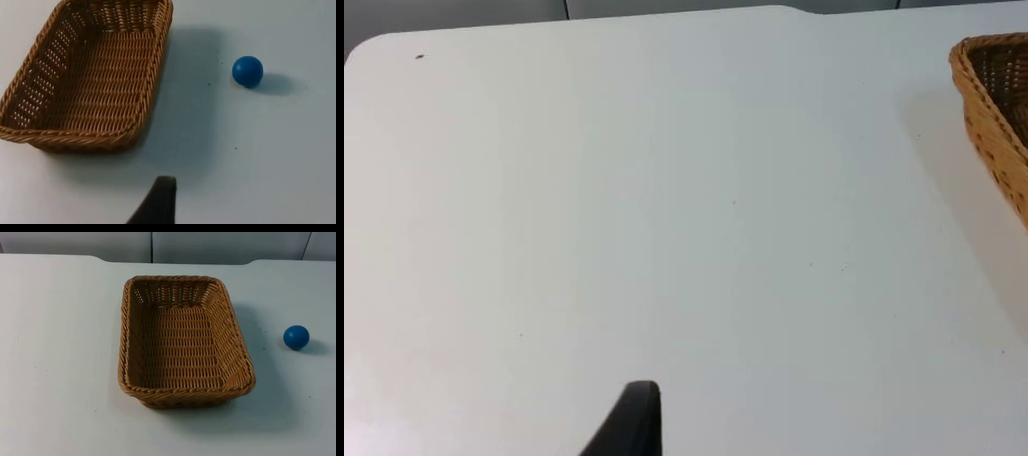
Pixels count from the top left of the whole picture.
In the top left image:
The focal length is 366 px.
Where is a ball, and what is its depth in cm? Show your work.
Location: (247, 71)
Opposite edges: (233, 64), (261, 78)
Size in the image = sqrt((261 - 233)^2 + (78 - 64)^2) = 31 px
Physical size: about 4.3 cm
Distance = focal length * physical size / size in the image = 366 * 4.3 / 31 = 50.8 cm
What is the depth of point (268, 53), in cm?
56.0
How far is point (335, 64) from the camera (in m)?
0.53
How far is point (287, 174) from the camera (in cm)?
42.5
